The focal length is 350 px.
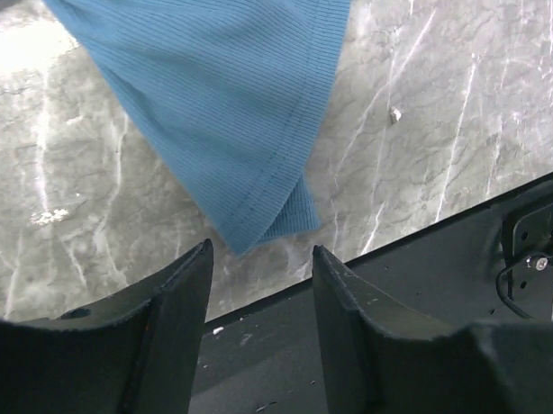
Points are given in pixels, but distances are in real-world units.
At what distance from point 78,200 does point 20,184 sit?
0.85 inches

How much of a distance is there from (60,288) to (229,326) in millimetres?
82

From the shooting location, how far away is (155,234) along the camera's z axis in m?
0.162

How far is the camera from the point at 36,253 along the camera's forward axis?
0.147 m

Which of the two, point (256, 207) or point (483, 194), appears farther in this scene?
point (483, 194)

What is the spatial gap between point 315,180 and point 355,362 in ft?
0.401

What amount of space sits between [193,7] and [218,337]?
15.4 centimetres

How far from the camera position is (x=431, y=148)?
7.94 inches

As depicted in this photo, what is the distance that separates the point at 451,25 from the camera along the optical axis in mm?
185

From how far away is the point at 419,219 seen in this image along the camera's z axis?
8.38 inches

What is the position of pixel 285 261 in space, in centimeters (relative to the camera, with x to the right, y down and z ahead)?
(0.5, 2.9, 18.9)

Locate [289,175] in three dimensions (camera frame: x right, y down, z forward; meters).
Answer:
(0.006, -0.014, 0.162)

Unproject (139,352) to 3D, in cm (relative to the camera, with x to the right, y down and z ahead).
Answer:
(-2.8, 3.0, 7.1)

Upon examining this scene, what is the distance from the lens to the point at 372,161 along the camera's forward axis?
0.626 feet

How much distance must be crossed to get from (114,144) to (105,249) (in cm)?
4.7

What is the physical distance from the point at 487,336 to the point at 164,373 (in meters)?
0.079

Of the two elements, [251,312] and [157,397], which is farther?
[251,312]

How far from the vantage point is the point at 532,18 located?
0.661 feet

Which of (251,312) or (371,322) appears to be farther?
(251,312)

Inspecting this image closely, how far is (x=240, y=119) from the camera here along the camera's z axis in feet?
0.492

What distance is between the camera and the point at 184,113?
0.465 ft

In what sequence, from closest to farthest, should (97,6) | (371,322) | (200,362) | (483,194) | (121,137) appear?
1. (371,322)
2. (97,6)
3. (121,137)
4. (200,362)
5. (483,194)

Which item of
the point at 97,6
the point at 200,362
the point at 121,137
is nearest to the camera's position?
the point at 97,6
